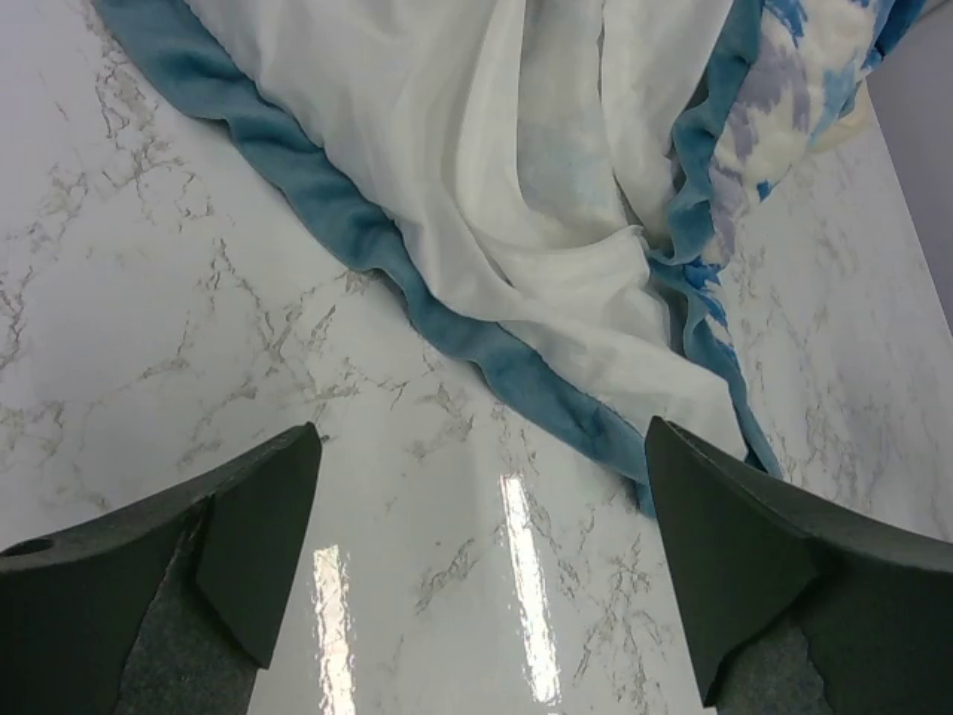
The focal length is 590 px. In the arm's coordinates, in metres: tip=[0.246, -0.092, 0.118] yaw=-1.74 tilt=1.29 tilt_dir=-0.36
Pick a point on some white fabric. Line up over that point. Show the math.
White fabric: at (492, 163)
Spot straight below the gripper: (333, 486)
Gap right in the image ≈ 0.059 m
Gap up in the image ≈ 0.165 m
Image right, in the arm's axes = (cos(yaw), sin(yaw)) = (cos(-1.74), sin(-1.74)) = (-0.168, -0.986)
Image up, in the arm's axes = (-sin(yaw), cos(yaw)) = (0.986, -0.168)
Move = gap right × image right + gap up × image up = 0.059 × (-0.168, -0.986) + 0.165 × (0.986, -0.168) = (0.153, -0.086) m
Goal = tip + move = (0.246, -0.092) + (0.153, -0.086) = (0.399, -0.178) m
Distance to move = √(0.153² + (-0.086)²) = 0.176 m
Lined up before the move (within 0.02 m)? 0.176 ≥ 0.02, so no
